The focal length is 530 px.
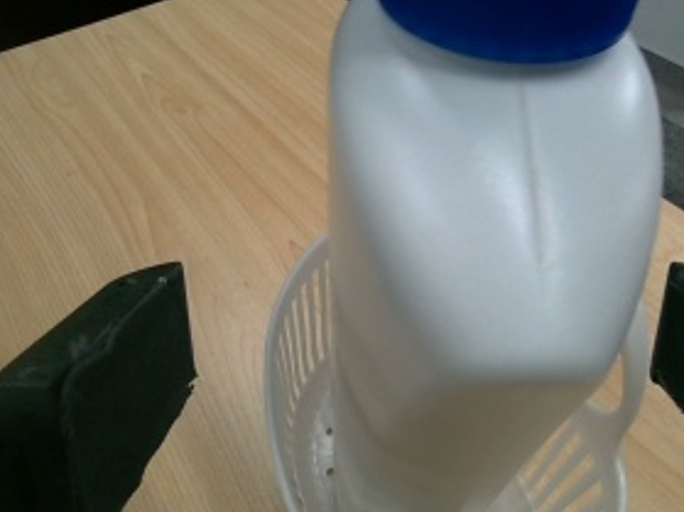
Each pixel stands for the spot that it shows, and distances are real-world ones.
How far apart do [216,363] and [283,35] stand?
31.1 centimetres

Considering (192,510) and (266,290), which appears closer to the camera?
(192,510)

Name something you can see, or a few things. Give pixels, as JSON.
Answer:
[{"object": "white pump bottle", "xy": [491, 243]}]

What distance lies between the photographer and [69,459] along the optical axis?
63 mm

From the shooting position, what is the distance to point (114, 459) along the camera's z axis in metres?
0.071

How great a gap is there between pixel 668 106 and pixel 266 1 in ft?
4.038

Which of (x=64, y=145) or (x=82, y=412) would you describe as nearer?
(x=82, y=412)

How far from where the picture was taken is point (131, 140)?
383 mm

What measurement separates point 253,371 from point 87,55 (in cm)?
33.3

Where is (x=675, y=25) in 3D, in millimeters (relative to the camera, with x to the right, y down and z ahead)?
(815, -564, 1244)

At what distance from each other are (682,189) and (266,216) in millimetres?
1148

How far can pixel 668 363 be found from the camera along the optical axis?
8.4cm

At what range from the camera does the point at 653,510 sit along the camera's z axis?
0.221 meters

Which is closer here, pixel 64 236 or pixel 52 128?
pixel 64 236

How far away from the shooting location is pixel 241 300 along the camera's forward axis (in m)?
0.296

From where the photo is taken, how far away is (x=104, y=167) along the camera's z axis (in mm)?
366

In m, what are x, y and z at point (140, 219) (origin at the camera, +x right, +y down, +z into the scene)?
(-0.123, -0.023, 0.335)

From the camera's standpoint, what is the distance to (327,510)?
8.70 inches
